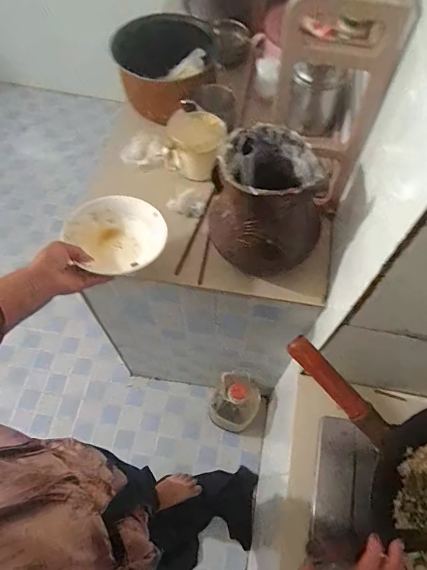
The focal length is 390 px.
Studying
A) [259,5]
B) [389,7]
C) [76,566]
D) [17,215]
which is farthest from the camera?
[17,215]

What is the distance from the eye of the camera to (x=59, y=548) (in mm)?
255

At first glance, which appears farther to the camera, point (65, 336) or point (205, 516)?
point (65, 336)

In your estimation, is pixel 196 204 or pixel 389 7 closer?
pixel 389 7

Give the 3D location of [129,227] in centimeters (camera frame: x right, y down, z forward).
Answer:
(-15.2, -10.3, 72.8)

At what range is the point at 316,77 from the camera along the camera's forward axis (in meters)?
0.820

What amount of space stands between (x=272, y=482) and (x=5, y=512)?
3.701 feet

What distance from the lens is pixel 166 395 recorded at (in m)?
1.395

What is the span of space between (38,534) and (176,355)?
92.7cm

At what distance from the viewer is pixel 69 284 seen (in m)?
0.617

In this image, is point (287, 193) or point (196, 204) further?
point (196, 204)

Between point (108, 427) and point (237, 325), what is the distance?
741 millimetres

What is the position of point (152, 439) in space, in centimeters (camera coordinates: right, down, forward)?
(-21.2, 54.0, 131.9)

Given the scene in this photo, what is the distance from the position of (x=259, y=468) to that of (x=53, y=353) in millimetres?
846

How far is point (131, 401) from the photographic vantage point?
1.376m

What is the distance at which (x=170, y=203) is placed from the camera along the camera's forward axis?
31.75 inches

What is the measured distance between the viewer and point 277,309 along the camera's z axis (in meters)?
0.790

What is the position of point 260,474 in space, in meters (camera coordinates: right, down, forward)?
(0.157, 0.634, 1.230)

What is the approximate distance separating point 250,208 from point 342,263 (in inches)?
8.36

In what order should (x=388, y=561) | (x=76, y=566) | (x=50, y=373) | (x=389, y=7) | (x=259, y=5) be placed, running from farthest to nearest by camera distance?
(x=50, y=373) > (x=259, y=5) > (x=389, y=7) > (x=388, y=561) > (x=76, y=566)

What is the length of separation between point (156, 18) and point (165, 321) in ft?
2.322

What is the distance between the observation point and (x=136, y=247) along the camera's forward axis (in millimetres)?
716

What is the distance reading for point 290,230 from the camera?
62.8 centimetres
